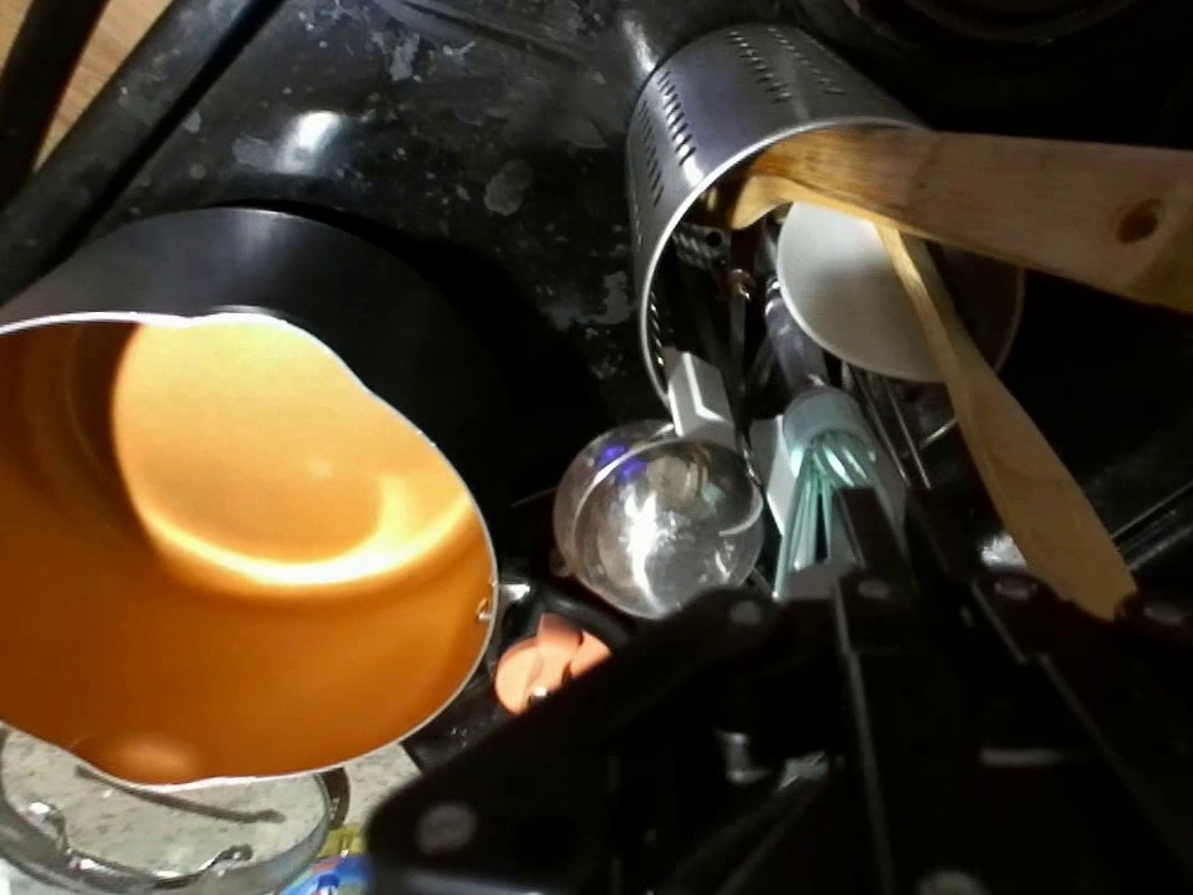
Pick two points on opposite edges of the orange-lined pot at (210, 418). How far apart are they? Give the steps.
Actual size ≈ 24.3 cm
Opposite edges: (212, 210), (212, 778)
Size in pixels = 778 - 210 = 568 px
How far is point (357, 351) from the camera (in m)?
0.314
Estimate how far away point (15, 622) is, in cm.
38.9
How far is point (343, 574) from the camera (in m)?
0.501
